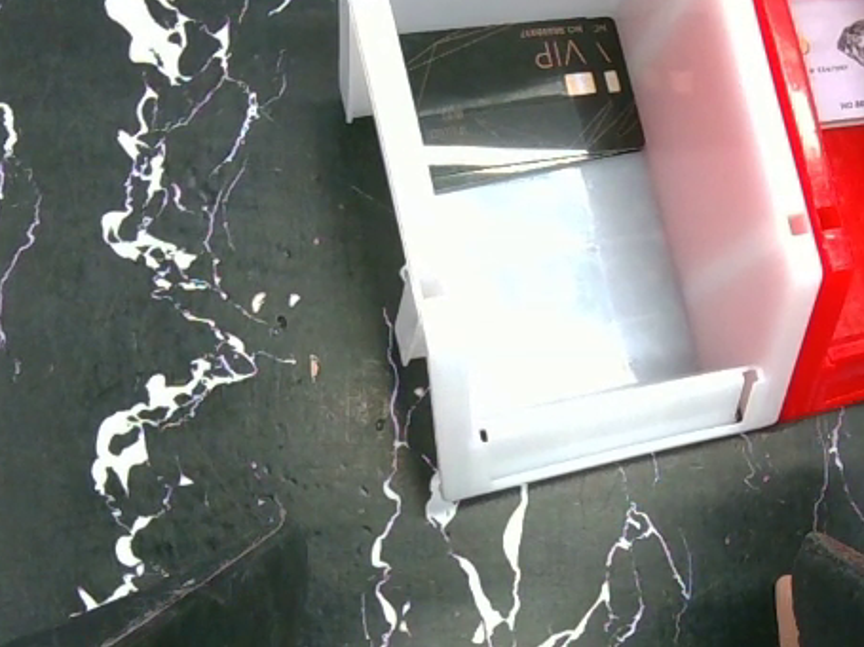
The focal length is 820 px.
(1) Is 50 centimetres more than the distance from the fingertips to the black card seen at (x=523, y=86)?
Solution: Yep.
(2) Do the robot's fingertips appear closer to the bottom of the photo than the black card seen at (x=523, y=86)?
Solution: Yep.
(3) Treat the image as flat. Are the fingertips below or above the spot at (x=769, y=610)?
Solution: Above.
